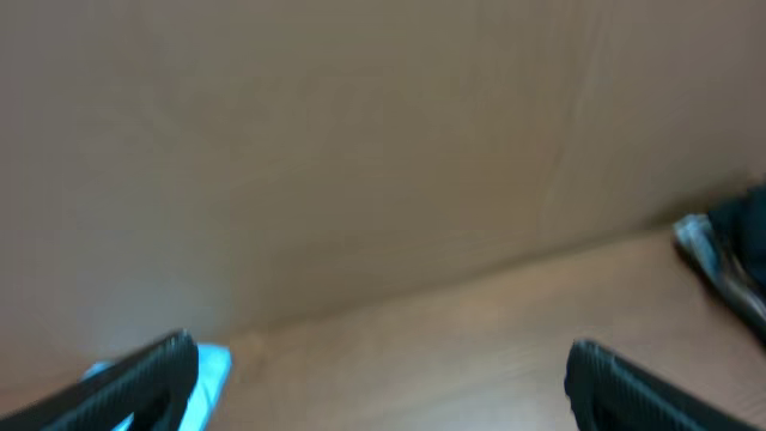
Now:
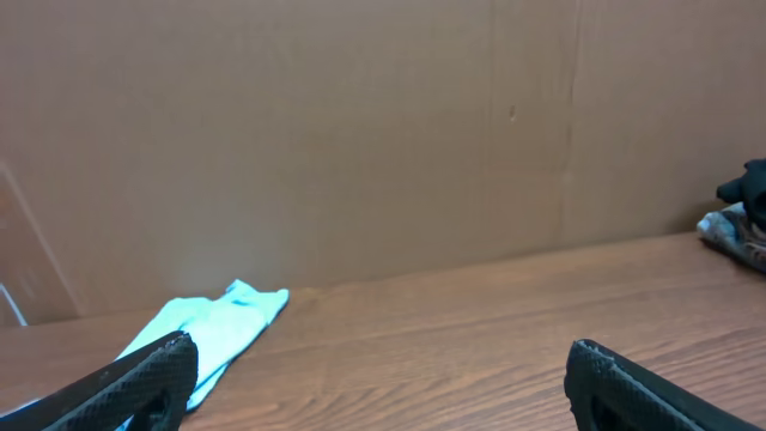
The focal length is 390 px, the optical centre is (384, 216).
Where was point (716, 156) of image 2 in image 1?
[714, 152]
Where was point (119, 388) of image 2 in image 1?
on the gripper
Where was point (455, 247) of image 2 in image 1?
[417, 275]
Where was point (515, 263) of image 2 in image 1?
[482, 287]
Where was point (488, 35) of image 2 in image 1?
[470, 50]
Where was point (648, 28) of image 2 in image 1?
[687, 17]
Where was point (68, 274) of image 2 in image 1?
out of view
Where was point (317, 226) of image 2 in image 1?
[253, 283]
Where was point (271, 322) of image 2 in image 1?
[215, 404]
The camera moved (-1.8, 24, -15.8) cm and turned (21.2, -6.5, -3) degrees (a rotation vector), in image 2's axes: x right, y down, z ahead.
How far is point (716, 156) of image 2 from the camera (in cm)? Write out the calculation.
Same point in image 1: (714, 152)
Lens distortion: small
With the camera's turn undone = (714, 152) rotated by (-21.2, 6.5, 3) degrees = (805, 320)
Shift in y = 320 - 156 = 164 px
Pixels from centre = 320 - 216 = 104 px
Depth = (focal length * move down - pixels from centre * move ahead) / shift = (390 * 24 - 104 * (-15.8)) / 164 = (9360 - (-1643.2)) / 164 = 11003.2 / 164 = 67.1 cm
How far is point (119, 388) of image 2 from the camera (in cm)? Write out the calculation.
Same point in image 1: it moves with the camera, so can't triangulate
Depth ≈ 6.8 cm
